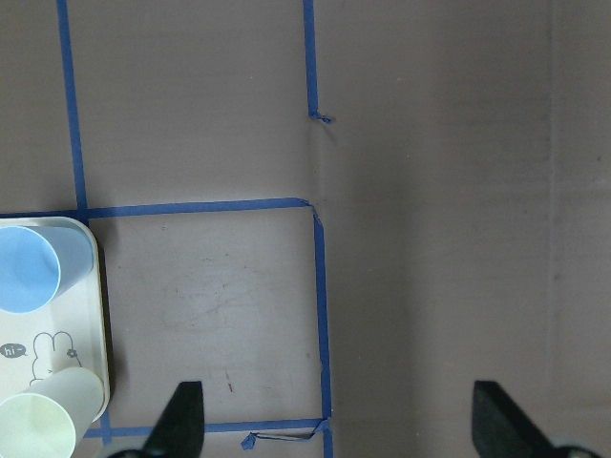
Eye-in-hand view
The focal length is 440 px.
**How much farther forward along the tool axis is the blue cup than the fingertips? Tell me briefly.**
The blue cup: 29.9 cm.

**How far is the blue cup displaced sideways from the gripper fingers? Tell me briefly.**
Looks like 28.5 cm to the left.

